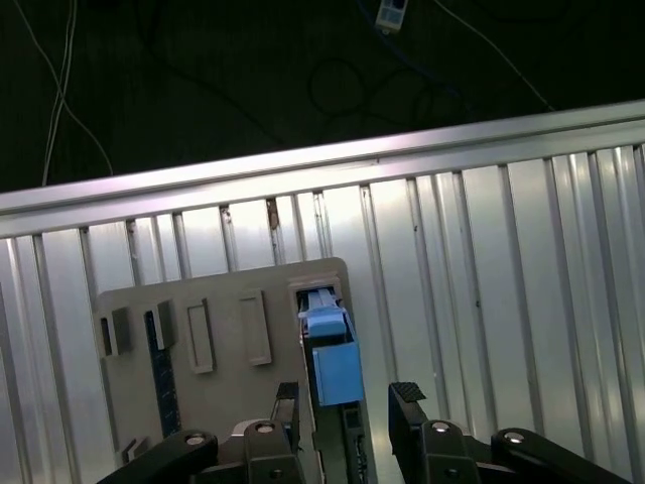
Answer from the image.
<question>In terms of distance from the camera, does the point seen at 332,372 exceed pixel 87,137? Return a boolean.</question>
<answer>False</answer>
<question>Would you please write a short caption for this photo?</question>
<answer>A black gripper hovers near a grey panel with a bright blue part on a ridged metal surface.</answer>
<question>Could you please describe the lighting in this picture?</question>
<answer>The ridged metal surface is brightly lit with shiny reflections, while the area beyond its edge is very dark.</answer>
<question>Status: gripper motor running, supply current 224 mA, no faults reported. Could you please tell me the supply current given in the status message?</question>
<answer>It is 224 mA.</answer>
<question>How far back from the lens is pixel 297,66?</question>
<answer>116.6 centimetres</answer>
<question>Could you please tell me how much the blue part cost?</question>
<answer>Sorry, the photo can't show that.</answer>
